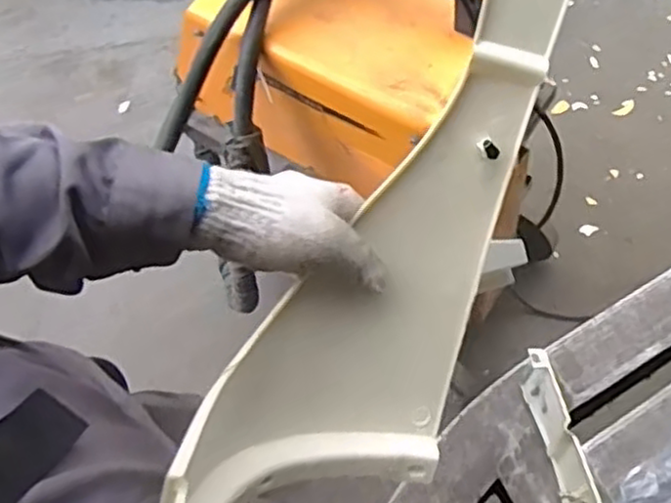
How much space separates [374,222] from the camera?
1.571 ft

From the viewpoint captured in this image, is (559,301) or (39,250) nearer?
(39,250)

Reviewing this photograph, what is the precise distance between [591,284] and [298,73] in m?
0.957

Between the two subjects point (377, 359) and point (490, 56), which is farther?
point (377, 359)

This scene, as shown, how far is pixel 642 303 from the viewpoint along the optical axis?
0.868 m

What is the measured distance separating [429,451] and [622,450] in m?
0.395

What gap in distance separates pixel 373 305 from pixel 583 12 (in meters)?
1.580

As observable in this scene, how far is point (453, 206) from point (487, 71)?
96 mm

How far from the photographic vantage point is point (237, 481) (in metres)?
0.465

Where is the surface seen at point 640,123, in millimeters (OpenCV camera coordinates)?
(743, -308, 1599)

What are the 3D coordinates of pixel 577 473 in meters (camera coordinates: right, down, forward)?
(0.256, 0.231, 0.741)

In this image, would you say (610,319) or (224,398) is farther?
(610,319)

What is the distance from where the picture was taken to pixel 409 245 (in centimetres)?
48.6

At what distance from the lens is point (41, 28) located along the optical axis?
6.511 ft

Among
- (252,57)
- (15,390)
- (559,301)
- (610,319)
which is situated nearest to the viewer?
(15,390)

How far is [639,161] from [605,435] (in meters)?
0.933

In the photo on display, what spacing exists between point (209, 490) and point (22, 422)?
0.115 m

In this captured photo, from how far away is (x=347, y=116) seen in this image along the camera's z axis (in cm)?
77.4

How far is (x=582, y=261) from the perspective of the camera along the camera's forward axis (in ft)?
4.869

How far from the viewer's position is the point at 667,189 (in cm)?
151.0

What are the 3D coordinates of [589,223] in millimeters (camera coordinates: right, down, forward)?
(570, -61, 1512)

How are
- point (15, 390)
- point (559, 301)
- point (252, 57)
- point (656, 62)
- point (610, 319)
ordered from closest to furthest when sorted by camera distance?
point (15, 390), point (252, 57), point (610, 319), point (559, 301), point (656, 62)

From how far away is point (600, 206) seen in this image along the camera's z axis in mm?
1533
